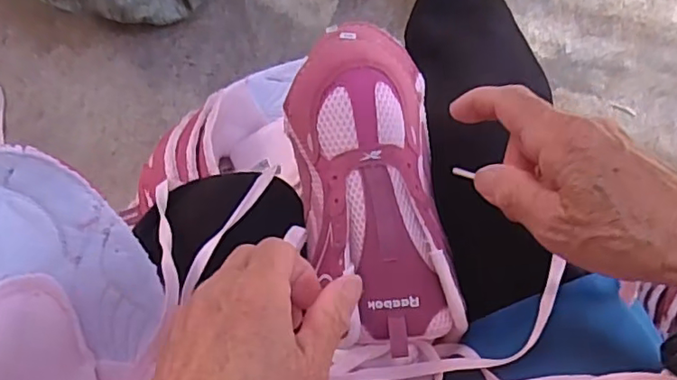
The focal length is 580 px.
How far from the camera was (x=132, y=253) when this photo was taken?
32.4cm

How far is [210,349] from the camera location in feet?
0.799

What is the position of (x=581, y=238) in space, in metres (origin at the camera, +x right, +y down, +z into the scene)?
(0.107, 0.021, 0.256)

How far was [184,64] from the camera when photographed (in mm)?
781

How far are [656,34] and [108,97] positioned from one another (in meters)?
0.730

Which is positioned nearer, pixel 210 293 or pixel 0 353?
pixel 210 293

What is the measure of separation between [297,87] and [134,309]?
6.52 inches

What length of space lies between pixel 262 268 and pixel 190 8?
0.595 meters

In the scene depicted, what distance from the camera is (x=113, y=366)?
355mm

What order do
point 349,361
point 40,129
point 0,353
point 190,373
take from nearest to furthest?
1. point 190,373
2. point 0,353
3. point 349,361
4. point 40,129

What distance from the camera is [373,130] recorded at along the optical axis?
1.150 ft

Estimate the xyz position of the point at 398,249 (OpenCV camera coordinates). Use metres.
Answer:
(0.035, 0.035, 0.341)

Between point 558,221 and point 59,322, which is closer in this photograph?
point 558,221

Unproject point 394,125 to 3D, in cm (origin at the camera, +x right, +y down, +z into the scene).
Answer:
(3.4, -4.0, 36.1)

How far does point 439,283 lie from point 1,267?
23.6cm

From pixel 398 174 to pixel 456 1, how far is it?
330mm

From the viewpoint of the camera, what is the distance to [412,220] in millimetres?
349

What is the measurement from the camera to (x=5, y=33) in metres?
0.794

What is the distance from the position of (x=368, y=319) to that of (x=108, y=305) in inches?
5.87

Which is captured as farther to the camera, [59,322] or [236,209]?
[236,209]

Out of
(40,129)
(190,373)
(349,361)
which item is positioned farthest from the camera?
(40,129)

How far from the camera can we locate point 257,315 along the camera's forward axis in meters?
0.250

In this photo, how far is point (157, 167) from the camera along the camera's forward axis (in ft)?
1.812
